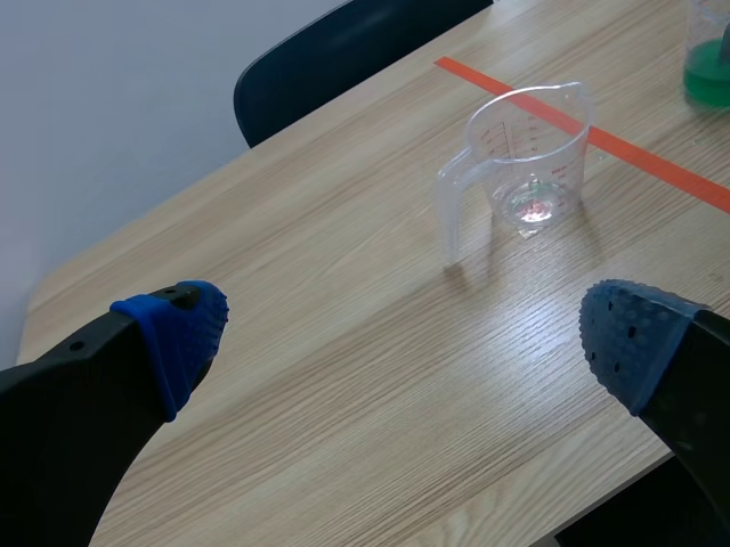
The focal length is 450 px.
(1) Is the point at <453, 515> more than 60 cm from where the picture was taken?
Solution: no
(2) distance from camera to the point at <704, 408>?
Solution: The camera depth at the point at <704, 408> is 7.7 cm.
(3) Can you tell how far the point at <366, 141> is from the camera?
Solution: The z-distance from the camera to the point at <366, 141> is 55.5 cm.
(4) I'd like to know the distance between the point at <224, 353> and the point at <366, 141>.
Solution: The Euclidean distance from the point at <224, 353> to the point at <366, 141> measures 30.8 cm.
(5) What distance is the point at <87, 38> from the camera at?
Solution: In camera coordinates, the point at <87, 38> has a depth of 59.4 cm.
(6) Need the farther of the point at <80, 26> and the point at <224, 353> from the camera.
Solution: Comparing the point at <80, 26> with the point at <224, 353>, the object at greater depth is the point at <80, 26>.
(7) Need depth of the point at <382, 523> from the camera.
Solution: The point at <382, 523> appears at a camera distance of 27.8 cm.
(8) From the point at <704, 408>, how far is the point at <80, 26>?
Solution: In the real scene, the point at <704, 408> and the point at <80, 26> are separated by 76.2 cm, point to point.
